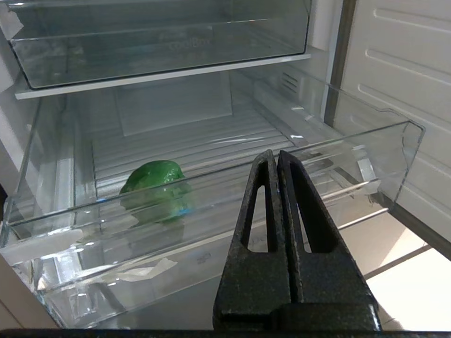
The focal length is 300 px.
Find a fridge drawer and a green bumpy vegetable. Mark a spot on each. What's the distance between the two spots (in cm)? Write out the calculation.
Fridge drawer: pixel (93, 40), depth: about 37.8 cm
Green bumpy vegetable: pixel (156, 175), depth: about 34.9 cm
Offset in the image plane: about 19.1 cm
Depth offset = 37.8 - 34.9 = 2.9 cm
Total distance = sqrt(offset in the image plane^2 + depth offset^2) = sqrt(19.1^2 + 2.9^2) = 19.3 cm
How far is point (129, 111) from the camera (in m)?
0.544
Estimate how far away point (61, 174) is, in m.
0.380
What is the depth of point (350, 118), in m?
0.449
